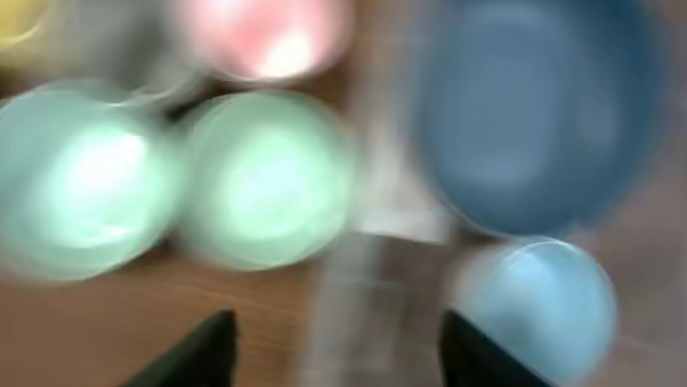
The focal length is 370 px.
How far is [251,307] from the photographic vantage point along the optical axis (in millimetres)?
297

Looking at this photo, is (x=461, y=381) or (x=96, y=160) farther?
(x=96, y=160)

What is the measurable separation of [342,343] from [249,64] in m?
0.228

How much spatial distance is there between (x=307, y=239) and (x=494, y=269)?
6.67 inches

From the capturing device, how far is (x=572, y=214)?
0.282 m

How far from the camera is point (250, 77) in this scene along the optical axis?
221mm

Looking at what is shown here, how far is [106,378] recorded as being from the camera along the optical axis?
28.1cm

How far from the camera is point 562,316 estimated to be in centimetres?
33.5

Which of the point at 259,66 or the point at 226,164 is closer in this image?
the point at 259,66

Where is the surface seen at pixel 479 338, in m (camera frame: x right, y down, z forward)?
(0.028, 0.030, 0.075)

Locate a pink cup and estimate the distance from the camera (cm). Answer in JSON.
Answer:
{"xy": [269, 30], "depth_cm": 22.9}

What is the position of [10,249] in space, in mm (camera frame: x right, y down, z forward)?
(-244, 41, 268)

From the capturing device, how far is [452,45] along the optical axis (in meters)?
0.312

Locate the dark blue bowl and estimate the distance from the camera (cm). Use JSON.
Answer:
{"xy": [534, 104], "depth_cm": 31.8}

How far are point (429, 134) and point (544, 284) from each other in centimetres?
17.4

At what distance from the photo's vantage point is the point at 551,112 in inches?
12.49

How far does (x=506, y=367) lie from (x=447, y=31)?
30.4cm

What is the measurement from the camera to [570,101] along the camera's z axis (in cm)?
31.1

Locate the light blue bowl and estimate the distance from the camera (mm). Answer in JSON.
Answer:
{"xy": [540, 304], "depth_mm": 333}

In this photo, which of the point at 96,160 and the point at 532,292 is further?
the point at 532,292

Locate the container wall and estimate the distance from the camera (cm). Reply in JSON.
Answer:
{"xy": [357, 298], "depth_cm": 31.1}
